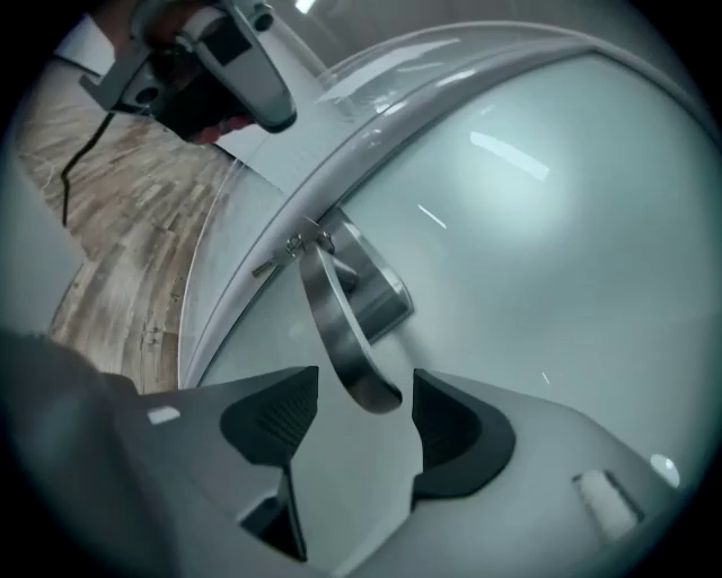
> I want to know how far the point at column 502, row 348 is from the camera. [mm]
104 millimetres
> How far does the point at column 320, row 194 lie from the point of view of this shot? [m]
0.202 metres
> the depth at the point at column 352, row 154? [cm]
18.3 centimetres
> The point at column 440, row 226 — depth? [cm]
14.9 centimetres
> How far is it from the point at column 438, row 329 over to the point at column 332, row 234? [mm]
156 millimetres
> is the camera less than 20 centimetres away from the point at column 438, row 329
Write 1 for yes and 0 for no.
1
